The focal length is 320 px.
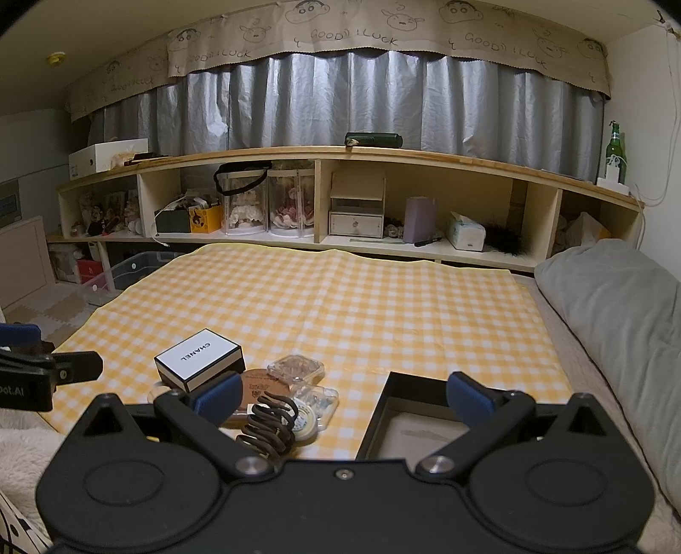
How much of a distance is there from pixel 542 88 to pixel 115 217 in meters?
1.862

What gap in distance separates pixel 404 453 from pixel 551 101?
48.14 inches

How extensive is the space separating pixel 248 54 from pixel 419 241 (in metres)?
0.977

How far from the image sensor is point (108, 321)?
54.2 centimetres

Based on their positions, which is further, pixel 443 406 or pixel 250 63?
pixel 250 63

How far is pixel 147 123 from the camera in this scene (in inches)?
43.49

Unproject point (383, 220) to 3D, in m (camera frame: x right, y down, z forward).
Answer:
(0.113, -0.247, 1.014)

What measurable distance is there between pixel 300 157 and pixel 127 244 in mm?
864

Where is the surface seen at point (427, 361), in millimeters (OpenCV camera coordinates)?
(136, 114, 529)

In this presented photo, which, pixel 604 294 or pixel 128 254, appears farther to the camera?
pixel 128 254

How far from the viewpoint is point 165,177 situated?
1.041 meters

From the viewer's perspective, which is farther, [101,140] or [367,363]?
[101,140]

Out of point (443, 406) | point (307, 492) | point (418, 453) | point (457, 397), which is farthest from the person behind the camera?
point (443, 406)

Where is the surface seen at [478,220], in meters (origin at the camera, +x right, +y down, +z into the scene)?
(0.459, -0.264, 1.035)

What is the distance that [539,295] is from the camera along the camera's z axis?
73.2cm

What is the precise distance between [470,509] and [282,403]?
0.345 m

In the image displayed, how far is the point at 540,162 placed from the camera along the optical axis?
3.065ft

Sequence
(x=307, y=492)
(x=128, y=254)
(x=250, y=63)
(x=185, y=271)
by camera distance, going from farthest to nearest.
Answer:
(x=128, y=254) → (x=250, y=63) → (x=185, y=271) → (x=307, y=492)

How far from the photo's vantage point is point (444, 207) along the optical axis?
1029 millimetres

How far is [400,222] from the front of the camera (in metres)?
1.025

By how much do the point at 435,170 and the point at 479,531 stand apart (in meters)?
1.081

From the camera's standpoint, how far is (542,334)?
586 millimetres

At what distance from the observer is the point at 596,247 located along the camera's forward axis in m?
0.675
